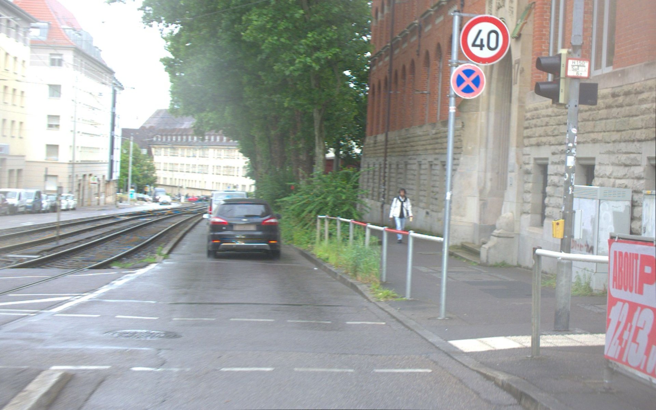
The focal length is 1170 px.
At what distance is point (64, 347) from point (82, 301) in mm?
4561

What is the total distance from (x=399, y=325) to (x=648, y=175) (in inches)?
196

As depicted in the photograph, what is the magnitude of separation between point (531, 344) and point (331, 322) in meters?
3.29

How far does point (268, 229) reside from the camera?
27.8 meters

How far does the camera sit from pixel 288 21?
3616 cm

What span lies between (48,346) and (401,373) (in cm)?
343

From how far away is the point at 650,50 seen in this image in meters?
17.4

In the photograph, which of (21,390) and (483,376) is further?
(483,376)

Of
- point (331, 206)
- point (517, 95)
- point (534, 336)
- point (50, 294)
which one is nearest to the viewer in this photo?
point (534, 336)

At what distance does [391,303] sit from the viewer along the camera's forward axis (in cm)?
1676

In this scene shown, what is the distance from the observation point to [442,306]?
52.4 ft

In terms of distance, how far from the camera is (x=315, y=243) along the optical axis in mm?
33363

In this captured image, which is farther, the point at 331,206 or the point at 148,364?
the point at 331,206

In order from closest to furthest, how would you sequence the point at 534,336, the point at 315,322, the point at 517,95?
the point at 534,336 → the point at 315,322 → the point at 517,95

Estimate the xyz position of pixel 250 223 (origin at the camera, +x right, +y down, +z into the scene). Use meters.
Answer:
(-1.78, 0.53, 27.85)

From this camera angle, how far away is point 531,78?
24.1 meters

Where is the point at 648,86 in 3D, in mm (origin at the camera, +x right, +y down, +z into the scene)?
(4710, -1650, 17086)

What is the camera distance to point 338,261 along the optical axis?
25.2m

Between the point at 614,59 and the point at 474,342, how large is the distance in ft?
31.8

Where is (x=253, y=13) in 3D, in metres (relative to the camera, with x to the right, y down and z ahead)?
(-2.55, -6.54, 41.03)

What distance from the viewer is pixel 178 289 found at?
1857 cm

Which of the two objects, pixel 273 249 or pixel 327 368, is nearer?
pixel 327 368

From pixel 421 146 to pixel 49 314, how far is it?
34412 millimetres
